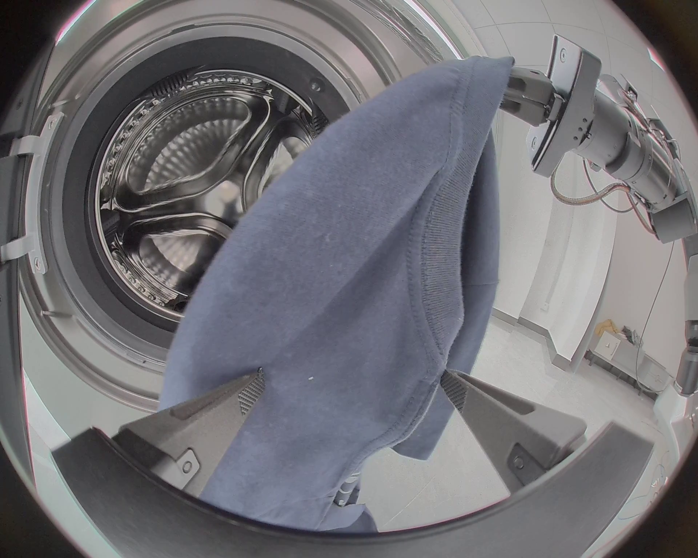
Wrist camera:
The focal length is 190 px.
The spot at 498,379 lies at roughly 0.713m from the camera.
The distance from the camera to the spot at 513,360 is 0.904m.
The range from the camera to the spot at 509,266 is 1.712m.
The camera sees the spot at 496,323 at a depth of 1.613m.
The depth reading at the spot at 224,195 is 0.319m.
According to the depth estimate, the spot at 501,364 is 0.844m from the camera.
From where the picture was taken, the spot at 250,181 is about 0.338m away.
